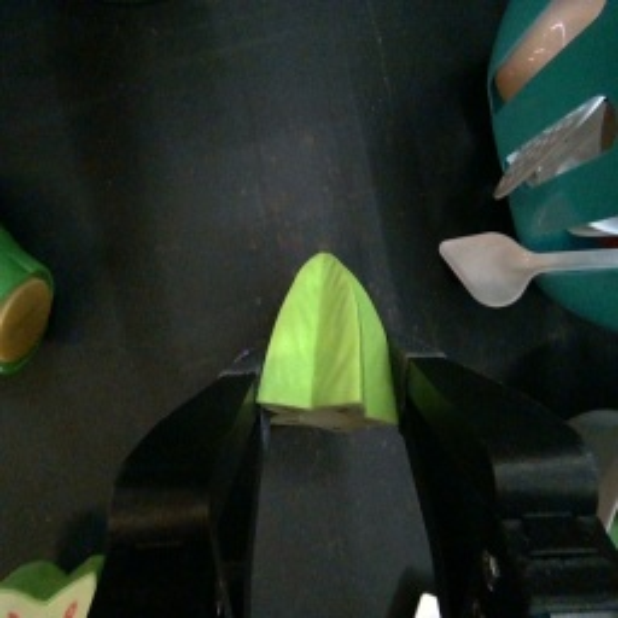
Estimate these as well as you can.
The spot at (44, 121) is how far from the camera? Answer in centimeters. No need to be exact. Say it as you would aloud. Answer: sixteen centimetres
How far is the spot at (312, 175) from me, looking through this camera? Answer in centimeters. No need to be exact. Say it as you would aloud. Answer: eighteen centimetres
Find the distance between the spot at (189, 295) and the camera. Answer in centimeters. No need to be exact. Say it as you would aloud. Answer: sixteen centimetres
